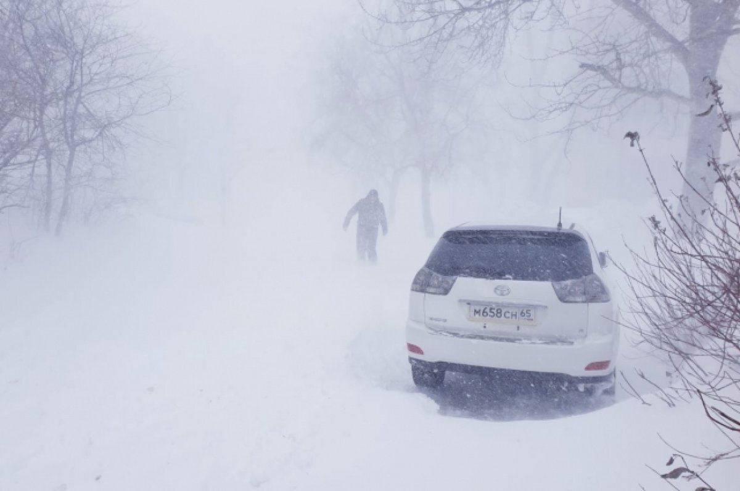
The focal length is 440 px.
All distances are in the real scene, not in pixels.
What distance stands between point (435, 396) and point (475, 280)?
1345mm

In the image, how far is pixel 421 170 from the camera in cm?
1820

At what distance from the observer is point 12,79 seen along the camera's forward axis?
6188mm

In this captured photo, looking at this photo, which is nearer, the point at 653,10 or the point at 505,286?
the point at 505,286

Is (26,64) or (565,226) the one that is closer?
(565,226)

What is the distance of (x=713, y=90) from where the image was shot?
7.44 ft

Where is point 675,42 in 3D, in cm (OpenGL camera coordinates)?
(488, 325, -707)

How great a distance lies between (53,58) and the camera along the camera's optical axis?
723cm

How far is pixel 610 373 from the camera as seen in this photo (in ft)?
11.9

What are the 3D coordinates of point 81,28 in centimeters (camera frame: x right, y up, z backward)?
(-527, 397, -808)

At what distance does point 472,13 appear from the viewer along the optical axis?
26.3 ft

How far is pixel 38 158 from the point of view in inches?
311

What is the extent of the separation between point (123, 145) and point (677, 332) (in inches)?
371

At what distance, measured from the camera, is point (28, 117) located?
20.8 ft

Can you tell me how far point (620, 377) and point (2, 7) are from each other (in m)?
10.2

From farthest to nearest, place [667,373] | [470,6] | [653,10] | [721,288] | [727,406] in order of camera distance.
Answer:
[653,10] > [470,6] > [667,373] > [727,406] > [721,288]

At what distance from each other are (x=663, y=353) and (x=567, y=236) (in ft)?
7.73

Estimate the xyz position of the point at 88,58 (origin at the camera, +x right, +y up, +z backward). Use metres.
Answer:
(-5.29, 3.53, -8.31)

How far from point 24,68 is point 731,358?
9.20 metres

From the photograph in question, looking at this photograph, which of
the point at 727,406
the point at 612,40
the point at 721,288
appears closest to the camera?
the point at 721,288

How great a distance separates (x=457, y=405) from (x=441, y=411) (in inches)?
9.3

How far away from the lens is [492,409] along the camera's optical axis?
4.14 m
